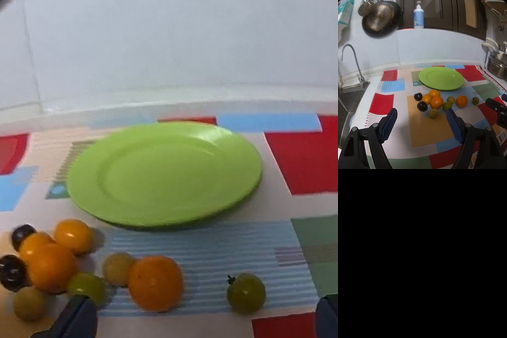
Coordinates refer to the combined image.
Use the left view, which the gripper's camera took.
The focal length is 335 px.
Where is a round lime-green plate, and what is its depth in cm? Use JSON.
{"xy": [164, 174], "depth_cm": 37.9}
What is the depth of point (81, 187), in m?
0.342
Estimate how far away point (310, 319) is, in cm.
22.6
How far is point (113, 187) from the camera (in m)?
0.359
